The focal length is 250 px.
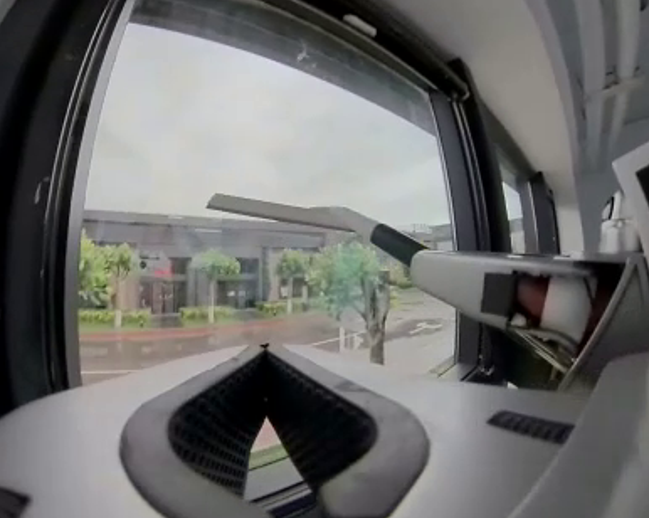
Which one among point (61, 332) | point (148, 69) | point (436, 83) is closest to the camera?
point (61, 332)

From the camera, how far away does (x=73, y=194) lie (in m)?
0.134

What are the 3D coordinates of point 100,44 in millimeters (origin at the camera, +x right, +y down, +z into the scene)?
(-198, -198, 122)

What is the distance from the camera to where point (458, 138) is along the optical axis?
0.628 metres

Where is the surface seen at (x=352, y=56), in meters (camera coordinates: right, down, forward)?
(0.083, -0.440, 0.463)

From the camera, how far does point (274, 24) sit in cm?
34.0

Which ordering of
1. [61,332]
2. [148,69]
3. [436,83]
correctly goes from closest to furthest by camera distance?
[61,332]
[148,69]
[436,83]

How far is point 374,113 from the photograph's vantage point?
504 millimetres

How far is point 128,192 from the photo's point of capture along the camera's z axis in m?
0.224

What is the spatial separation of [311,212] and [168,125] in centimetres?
21.6

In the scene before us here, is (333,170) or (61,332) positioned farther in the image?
(333,170)

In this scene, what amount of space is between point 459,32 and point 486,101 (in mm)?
434

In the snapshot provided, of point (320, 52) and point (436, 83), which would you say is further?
point (436, 83)

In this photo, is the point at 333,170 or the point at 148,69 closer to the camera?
the point at 148,69

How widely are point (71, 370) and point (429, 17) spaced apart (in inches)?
35.51

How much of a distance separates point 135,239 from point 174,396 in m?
0.247

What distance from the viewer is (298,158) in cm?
38.7

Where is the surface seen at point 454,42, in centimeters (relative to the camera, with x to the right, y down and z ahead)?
(40.4, -57.7, 54.9)

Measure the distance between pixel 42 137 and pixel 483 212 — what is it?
78.9 cm

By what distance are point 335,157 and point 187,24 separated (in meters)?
0.334

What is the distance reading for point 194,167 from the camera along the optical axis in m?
0.278

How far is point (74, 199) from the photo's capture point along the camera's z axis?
0.140 m

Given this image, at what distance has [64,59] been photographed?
0.093m
